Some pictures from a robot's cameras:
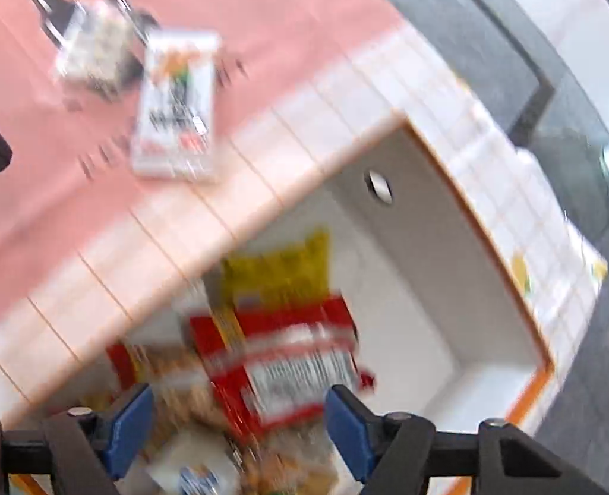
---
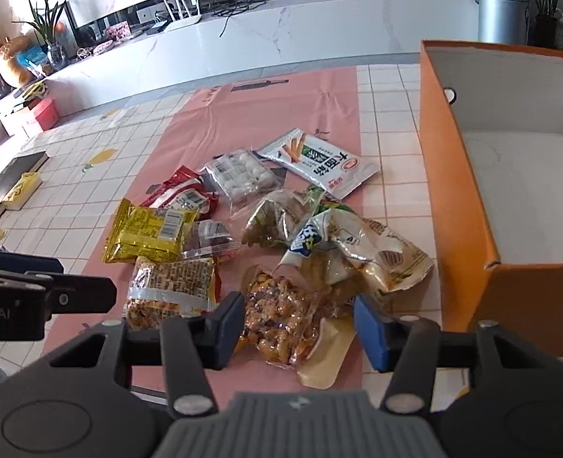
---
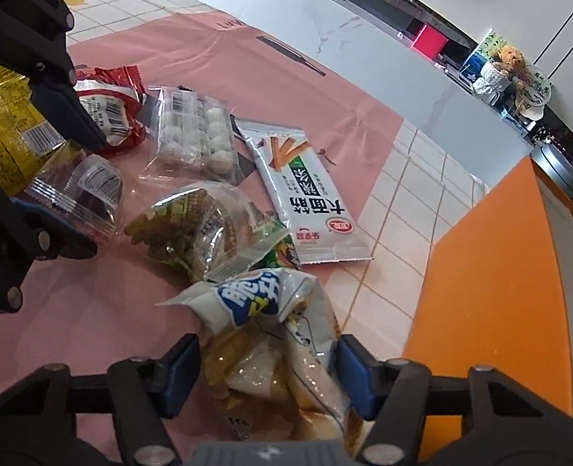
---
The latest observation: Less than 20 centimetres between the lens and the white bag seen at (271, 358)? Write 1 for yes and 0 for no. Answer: 1
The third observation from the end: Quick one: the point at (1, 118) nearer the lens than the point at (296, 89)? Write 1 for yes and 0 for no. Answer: 1
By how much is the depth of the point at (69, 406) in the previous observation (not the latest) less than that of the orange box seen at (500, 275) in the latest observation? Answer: 13.2 centimetres
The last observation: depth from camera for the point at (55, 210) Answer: 14.5 centimetres
